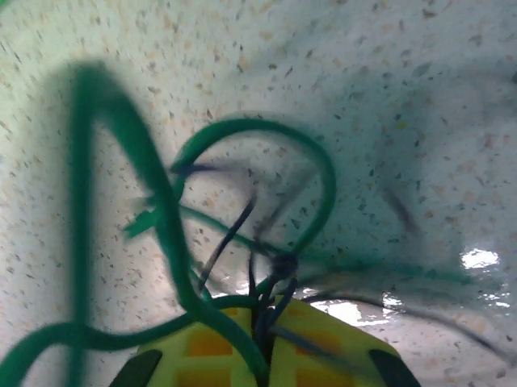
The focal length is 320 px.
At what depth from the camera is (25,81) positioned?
0.118m

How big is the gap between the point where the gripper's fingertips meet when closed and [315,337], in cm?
2.5

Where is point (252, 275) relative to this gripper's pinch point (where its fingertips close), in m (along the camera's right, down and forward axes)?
(-0.004, -0.008, 0.015)

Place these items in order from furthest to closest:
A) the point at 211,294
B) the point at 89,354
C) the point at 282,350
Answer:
1. the point at 89,354
2. the point at 211,294
3. the point at 282,350

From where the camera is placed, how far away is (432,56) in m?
0.077

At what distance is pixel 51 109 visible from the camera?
117 mm

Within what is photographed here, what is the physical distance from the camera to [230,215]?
10.5cm

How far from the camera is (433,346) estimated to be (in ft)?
0.311

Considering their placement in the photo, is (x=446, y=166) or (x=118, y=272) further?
(x=118, y=272)

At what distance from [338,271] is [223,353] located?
46 millimetres

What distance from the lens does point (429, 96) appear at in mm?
79

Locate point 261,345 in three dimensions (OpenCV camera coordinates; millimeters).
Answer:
(0, 31, 66)

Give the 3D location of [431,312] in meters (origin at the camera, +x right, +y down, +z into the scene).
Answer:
(0.051, 0.034, 0.093)

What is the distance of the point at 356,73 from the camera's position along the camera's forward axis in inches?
3.28

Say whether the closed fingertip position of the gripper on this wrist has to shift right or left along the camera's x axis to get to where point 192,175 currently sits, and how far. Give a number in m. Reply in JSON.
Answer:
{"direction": "left", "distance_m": 0.024}

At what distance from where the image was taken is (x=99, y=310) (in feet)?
0.447

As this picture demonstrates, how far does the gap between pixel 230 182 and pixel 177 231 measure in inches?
1.12

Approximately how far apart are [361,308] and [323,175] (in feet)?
0.144

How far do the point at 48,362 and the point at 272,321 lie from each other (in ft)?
0.482

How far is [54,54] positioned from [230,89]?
69 millimetres

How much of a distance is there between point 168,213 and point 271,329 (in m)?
0.060

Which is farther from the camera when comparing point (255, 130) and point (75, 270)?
point (75, 270)

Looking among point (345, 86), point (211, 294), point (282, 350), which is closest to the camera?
point (282, 350)

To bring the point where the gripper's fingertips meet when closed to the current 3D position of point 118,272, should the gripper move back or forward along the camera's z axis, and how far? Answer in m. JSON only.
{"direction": "forward", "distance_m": 0.034}

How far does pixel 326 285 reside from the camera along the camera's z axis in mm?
101

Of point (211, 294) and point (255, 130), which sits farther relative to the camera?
point (211, 294)

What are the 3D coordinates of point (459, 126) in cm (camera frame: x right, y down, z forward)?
(5.0, -1.8, 7.9)
